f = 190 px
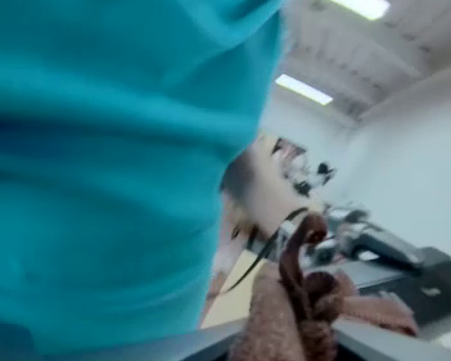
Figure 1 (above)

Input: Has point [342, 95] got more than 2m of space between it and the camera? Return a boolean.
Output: True
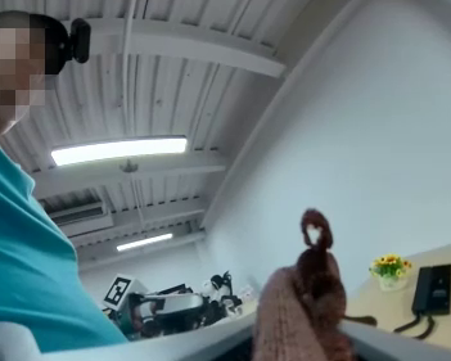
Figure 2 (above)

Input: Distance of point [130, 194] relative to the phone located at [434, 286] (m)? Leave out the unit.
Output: 4.0
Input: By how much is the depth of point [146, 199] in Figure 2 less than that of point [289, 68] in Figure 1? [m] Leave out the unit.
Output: 0.7
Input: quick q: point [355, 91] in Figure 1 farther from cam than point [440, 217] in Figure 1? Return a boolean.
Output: True
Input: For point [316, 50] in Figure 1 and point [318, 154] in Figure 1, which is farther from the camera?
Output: point [318, 154] in Figure 1
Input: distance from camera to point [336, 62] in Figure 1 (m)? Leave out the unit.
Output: 3.1
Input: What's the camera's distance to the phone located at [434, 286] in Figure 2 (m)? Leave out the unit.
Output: 0.3
